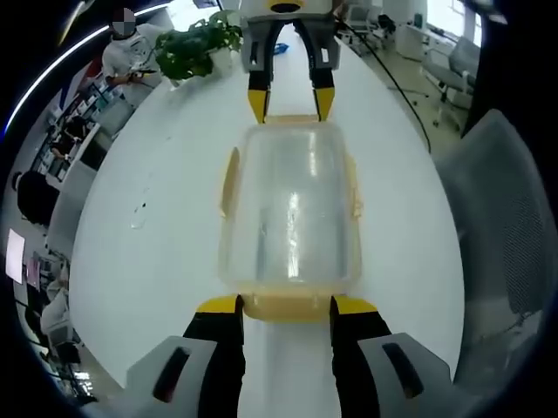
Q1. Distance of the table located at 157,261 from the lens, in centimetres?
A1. 26.1

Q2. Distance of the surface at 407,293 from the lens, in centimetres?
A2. 17.9

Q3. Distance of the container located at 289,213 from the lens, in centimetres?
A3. 19.8

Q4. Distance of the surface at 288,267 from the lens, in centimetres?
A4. 18.5

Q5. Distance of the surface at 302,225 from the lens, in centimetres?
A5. 19.5

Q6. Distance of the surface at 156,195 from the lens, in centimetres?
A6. 32.9

